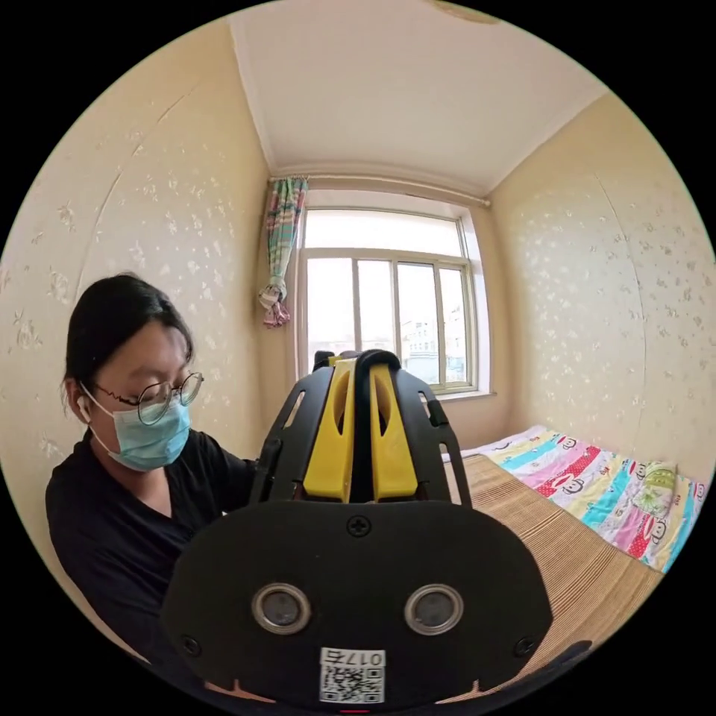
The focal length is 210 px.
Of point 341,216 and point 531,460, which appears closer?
point 531,460

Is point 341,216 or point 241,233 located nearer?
point 241,233

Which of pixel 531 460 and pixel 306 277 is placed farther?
pixel 306 277

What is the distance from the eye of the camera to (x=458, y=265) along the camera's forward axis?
1890mm

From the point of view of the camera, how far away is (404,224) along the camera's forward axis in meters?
1.827

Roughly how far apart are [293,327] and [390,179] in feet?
5.409

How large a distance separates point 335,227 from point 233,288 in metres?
1.183

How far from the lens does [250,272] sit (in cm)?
138.5

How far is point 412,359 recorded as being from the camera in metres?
1.898

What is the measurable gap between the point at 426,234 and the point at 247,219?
168.3 centimetres

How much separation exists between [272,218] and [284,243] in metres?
0.294

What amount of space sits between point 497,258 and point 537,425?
1.678 meters

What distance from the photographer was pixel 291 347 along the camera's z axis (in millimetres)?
1617

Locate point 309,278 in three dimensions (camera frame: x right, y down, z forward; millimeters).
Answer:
(-435, -776, 1755)

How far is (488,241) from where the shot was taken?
1.719 meters

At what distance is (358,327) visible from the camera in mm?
1816

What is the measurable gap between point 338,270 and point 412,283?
70.6cm

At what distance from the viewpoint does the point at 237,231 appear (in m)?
1.092

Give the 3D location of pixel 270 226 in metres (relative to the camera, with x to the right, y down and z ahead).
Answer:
(-0.716, -1.127, 1.396)

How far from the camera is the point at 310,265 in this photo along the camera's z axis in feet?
5.748

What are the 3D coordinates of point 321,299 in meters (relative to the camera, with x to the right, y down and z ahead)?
(-0.322, -0.578, 1.773)
